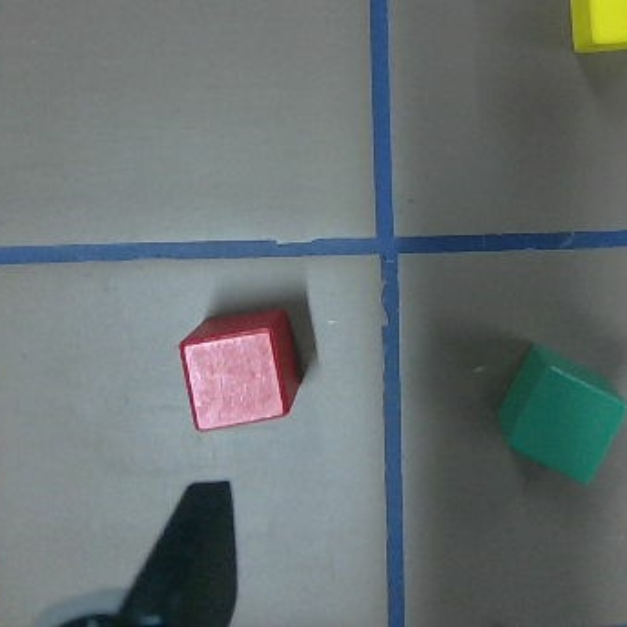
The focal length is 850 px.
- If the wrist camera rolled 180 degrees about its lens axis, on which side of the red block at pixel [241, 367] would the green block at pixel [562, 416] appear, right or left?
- left
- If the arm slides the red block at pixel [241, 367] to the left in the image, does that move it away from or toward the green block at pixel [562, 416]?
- away from
